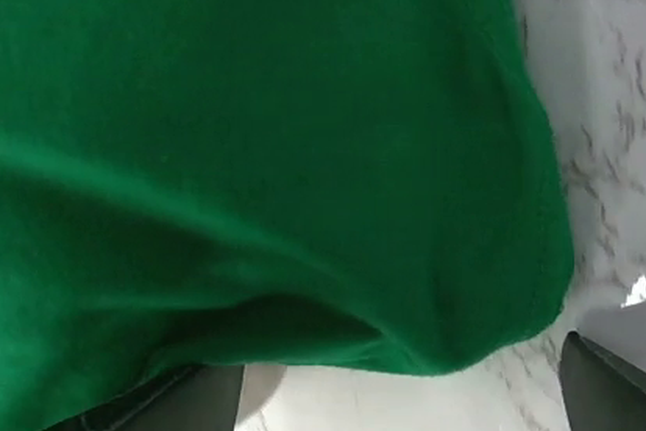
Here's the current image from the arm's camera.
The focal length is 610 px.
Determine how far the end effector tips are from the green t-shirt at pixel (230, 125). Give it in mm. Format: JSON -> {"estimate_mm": 67}
